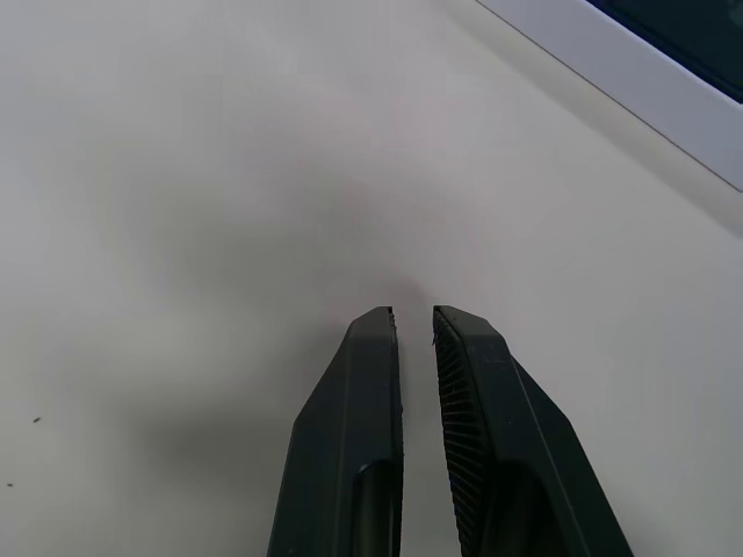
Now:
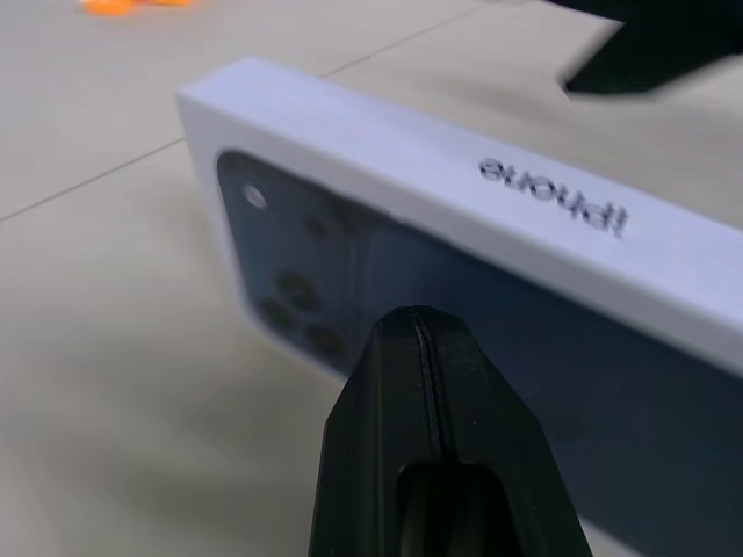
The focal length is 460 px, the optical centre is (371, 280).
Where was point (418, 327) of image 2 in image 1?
on the gripper
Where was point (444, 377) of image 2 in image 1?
on the gripper
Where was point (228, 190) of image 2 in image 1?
out of view
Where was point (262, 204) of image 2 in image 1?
out of view
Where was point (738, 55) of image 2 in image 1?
out of view
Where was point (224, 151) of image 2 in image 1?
out of view
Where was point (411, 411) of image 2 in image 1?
on the gripper
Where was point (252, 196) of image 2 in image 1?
out of view
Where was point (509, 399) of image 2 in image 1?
on the gripper
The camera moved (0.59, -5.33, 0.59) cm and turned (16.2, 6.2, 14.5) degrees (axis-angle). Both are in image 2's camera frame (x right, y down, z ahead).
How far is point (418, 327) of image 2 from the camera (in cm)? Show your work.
Match in image 1: it moves with the camera, so can't triangulate
Estimated depth ≈ 7.7 cm
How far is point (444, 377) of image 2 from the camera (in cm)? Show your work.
Match in image 1: it moves with the camera, so can't triangulate
Estimated depth ≈ 6.6 cm
